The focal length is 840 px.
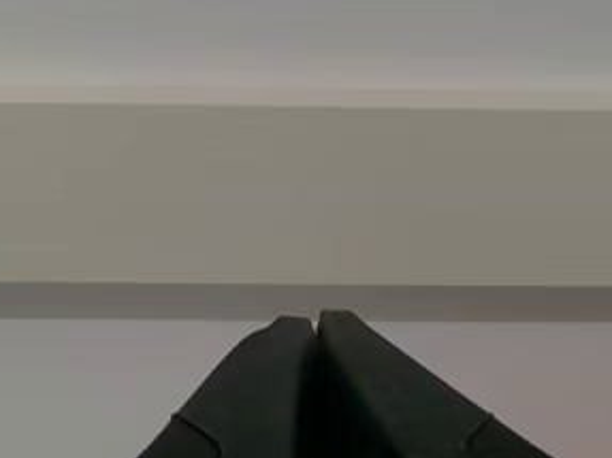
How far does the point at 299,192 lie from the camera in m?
0.421

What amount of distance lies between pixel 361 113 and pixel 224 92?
67 mm

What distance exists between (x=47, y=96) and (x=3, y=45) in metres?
0.035

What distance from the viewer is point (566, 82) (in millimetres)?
434

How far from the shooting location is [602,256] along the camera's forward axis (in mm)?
454

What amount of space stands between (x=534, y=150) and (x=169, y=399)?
0.792 ft

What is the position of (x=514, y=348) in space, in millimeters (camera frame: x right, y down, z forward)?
(119, 69, 496)

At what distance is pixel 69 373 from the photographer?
0.467 metres

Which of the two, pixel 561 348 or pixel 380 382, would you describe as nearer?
pixel 380 382

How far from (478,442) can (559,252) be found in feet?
1.302

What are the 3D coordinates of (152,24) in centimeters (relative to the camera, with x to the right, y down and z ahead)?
(-7.5, -9.9, 39.9)

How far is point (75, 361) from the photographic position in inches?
18.30

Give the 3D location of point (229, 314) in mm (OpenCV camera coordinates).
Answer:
(-43, 47, 466)

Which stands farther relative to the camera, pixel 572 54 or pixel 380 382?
pixel 572 54

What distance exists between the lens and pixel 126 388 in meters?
0.474

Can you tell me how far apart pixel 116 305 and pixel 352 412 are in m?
0.389

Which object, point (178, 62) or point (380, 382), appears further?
point (178, 62)

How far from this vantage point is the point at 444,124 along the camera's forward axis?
16.37 inches

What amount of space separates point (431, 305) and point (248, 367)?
0.403 m

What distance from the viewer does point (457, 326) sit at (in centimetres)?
48.6

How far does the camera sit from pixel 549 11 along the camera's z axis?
1.379 feet
